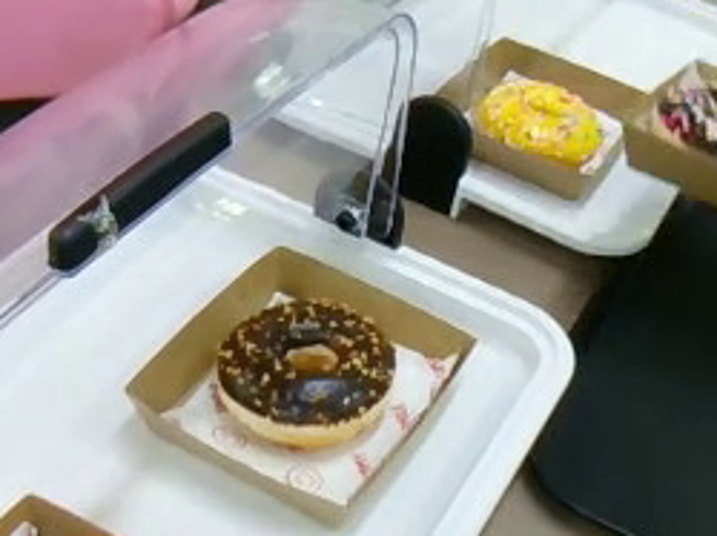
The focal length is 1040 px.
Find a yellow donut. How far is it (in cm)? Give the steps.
Location: (543, 118)
Opposite edges: (484, 99), (601, 138)
Size in the image = sqrt((601 - 484)**2 + (138 - 99)**2) = 123 px
Physical size ~ 9.1 cm
Distance from the camera = focal length * physical size / size in the image = 1040 * 9.1 / 123 = 76.9 cm
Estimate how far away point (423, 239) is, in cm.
67.7
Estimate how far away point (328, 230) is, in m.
0.623
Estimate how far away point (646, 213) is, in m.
0.703
